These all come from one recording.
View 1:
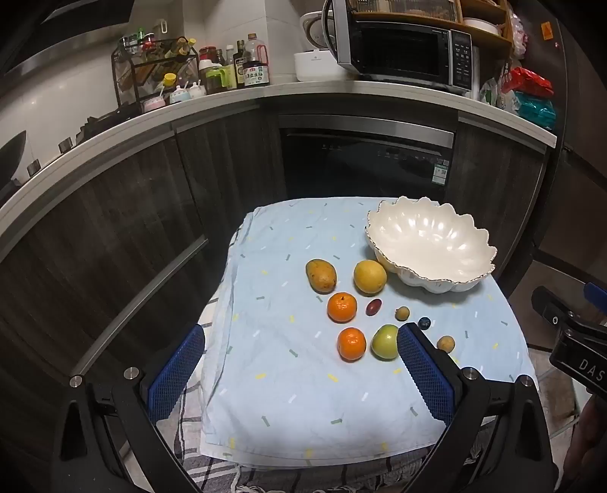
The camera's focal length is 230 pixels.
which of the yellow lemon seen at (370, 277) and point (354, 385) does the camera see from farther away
The yellow lemon seen at (370, 277), by depth.
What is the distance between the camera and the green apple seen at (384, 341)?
About 281 mm.
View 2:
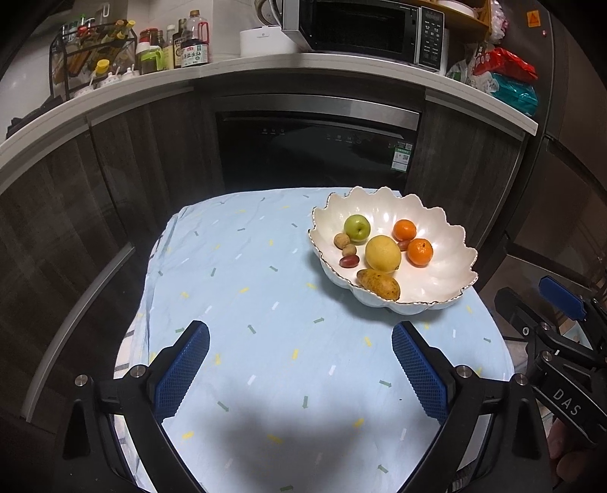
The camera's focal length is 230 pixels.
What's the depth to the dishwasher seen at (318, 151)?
Looks like 607 mm.
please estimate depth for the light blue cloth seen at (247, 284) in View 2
Its depth is about 344 mm.
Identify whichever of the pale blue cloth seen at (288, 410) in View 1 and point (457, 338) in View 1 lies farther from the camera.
My answer is point (457, 338) in View 1.
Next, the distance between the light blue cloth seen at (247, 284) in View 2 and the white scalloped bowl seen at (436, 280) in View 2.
The distance is about 306 mm.
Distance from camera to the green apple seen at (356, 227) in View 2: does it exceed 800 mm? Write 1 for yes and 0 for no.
0
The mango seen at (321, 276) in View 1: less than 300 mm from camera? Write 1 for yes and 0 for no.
0
